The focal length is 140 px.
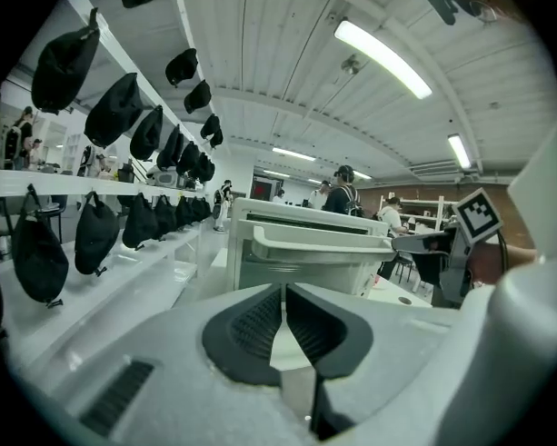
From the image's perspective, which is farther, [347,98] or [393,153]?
[393,153]

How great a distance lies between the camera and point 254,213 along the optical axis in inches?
10.55

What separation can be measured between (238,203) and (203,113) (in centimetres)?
145.4

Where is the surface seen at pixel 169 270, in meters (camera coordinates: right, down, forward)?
(-1.209, 0.536, 1.264)

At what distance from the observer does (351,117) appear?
6.383 feet

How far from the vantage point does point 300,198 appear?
4898 millimetres

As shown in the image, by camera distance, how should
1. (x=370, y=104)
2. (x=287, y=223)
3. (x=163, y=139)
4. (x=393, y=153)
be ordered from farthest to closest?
(x=393, y=153) > (x=370, y=104) > (x=163, y=139) > (x=287, y=223)

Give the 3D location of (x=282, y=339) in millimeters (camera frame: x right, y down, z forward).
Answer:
(6, 241, 237)

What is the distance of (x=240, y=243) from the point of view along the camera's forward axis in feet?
0.889

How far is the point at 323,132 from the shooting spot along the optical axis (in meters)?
2.634

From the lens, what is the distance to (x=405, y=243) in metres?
0.186

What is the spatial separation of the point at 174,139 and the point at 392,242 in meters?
1.010

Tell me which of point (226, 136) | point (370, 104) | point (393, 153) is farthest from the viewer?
point (226, 136)

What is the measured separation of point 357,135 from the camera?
225.6cm

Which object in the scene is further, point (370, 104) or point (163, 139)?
point (370, 104)

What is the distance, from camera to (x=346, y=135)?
2.347 m

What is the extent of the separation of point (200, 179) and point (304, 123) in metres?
2.458

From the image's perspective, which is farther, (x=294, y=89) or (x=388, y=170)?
(x=388, y=170)

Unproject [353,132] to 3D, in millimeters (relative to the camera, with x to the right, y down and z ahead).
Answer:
(1518, -1826, 2227)

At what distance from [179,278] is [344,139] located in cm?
391.6

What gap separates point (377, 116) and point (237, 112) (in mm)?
2725

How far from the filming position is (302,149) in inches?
148.67

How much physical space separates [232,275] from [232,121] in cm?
361.9
